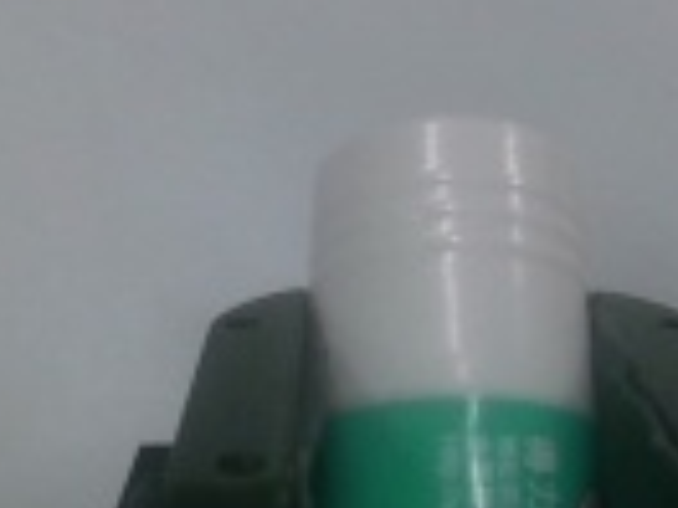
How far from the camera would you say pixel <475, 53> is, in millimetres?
166 mm
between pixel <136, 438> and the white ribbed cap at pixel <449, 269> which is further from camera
Pixel <136, 438>
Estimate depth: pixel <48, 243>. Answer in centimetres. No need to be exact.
15 cm
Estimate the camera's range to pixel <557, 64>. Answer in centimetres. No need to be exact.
17 cm
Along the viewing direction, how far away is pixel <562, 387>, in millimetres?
88 mm
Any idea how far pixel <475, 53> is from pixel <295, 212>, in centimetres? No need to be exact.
4 cm
